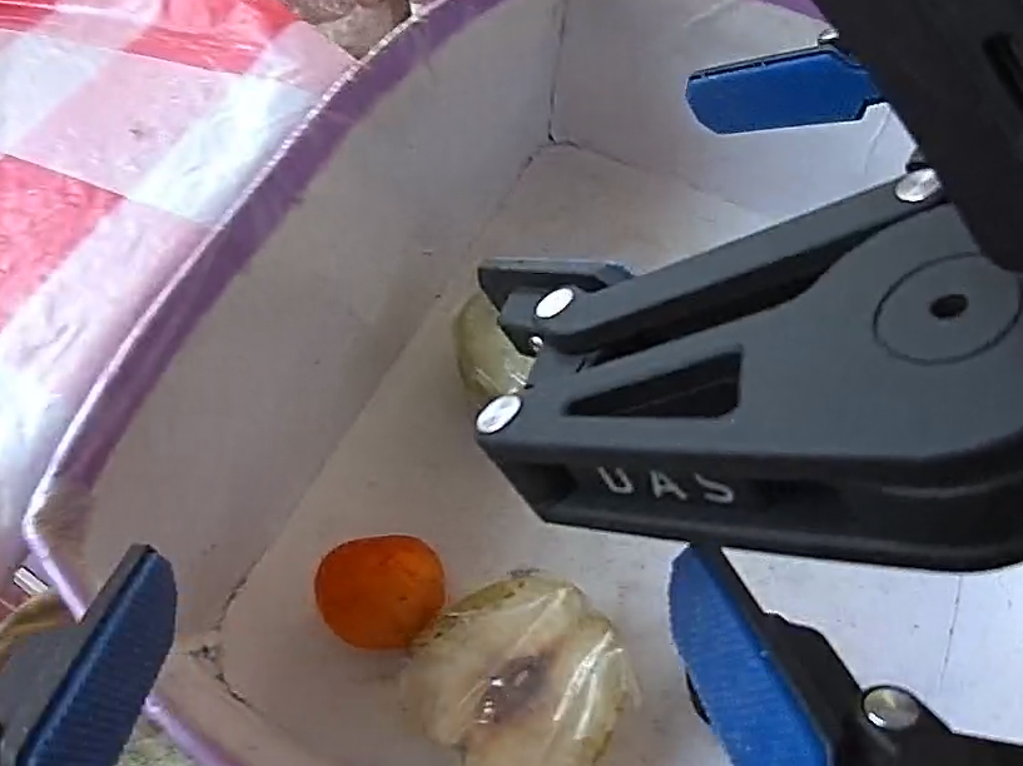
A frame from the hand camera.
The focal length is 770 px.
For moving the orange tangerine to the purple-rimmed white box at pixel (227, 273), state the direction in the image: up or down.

Up

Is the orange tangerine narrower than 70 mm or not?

Yes

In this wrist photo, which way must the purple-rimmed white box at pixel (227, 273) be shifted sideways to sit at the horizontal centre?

Right

